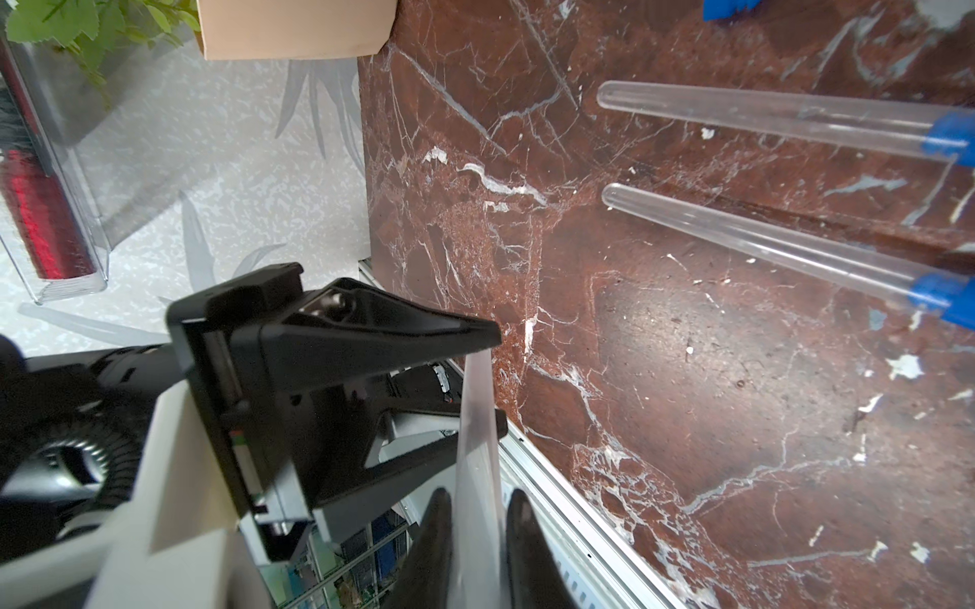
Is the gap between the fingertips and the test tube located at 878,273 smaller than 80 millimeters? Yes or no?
no
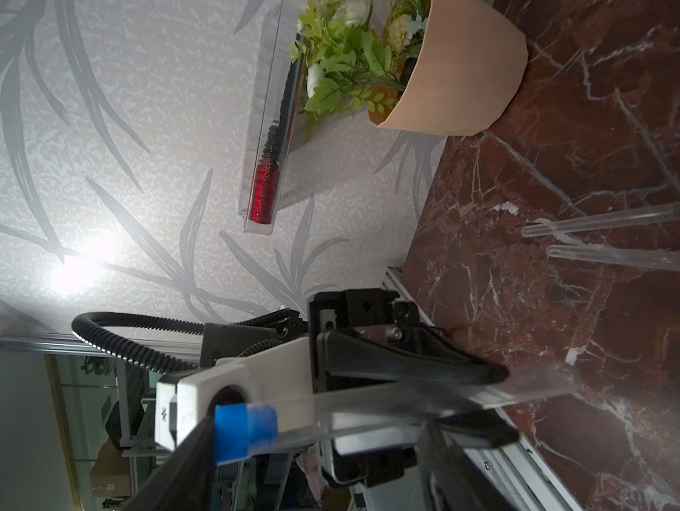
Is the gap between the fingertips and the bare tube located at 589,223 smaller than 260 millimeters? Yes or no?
no
